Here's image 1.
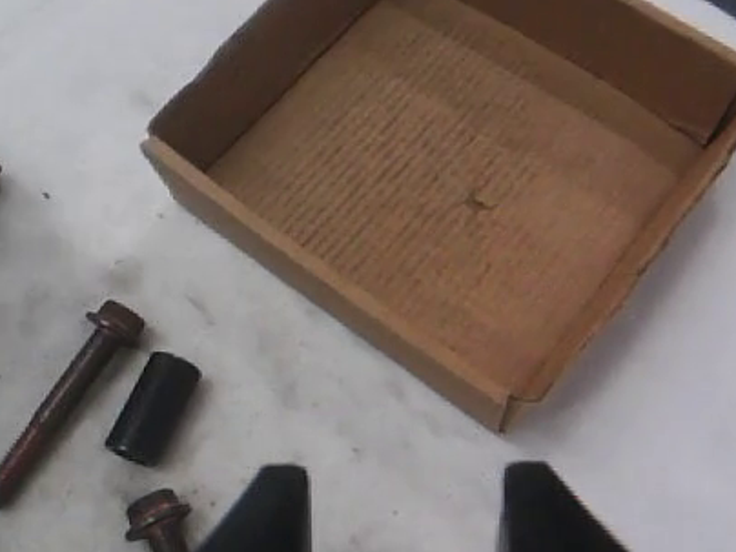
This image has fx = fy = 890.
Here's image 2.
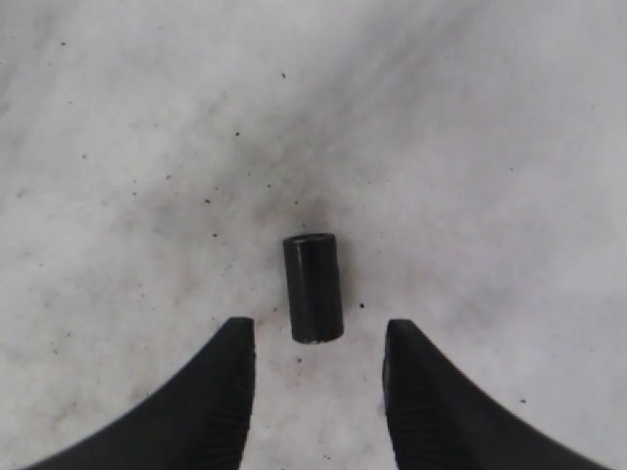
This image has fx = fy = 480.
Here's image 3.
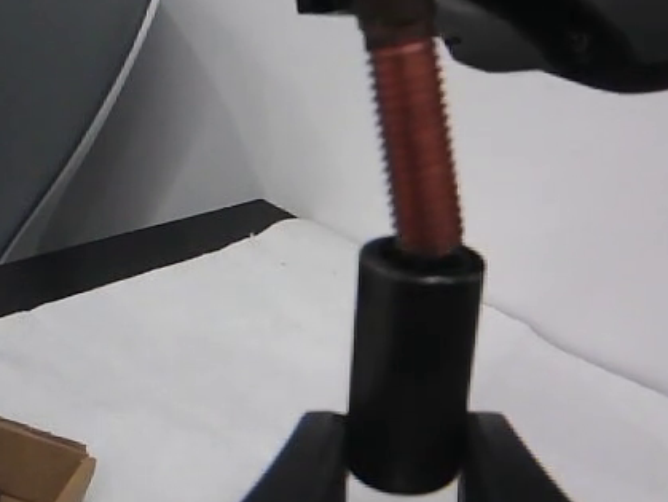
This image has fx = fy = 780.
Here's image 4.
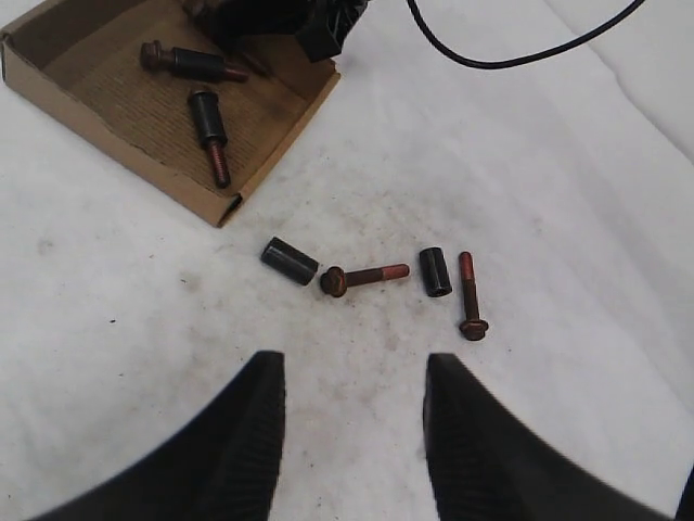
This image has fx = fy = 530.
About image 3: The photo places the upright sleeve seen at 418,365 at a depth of 10.3cm.
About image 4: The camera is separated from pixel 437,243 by 42.1cm.
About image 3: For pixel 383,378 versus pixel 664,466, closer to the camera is pixel 383,378.
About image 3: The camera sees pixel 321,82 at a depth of 82.3cm.
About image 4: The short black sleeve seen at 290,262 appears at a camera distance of 33.0cm.
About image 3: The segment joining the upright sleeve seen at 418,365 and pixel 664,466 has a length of 61.4cm.
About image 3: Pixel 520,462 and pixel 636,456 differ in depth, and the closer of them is pixel 520,462.
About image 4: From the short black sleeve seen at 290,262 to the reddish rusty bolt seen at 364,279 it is 5.7cm.
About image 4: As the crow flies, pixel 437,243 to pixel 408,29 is 24.9cm.
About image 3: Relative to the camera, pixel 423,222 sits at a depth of 9.9cm.
